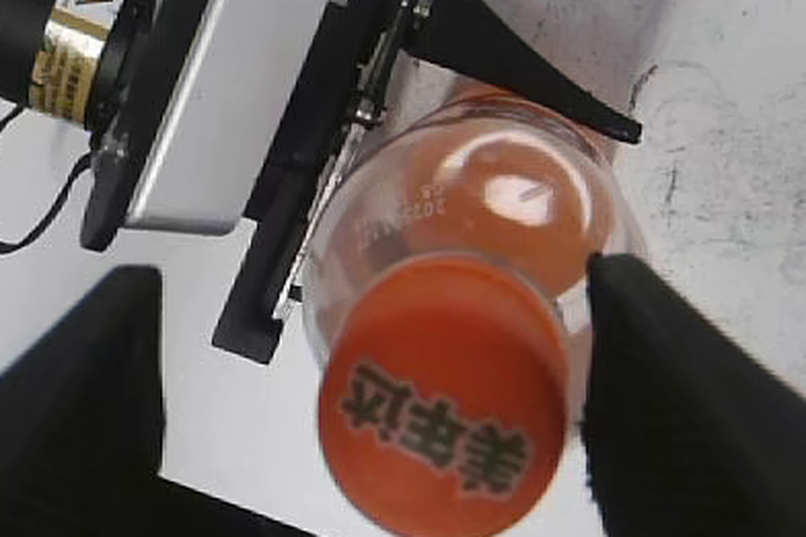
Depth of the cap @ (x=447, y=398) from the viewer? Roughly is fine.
111 mm
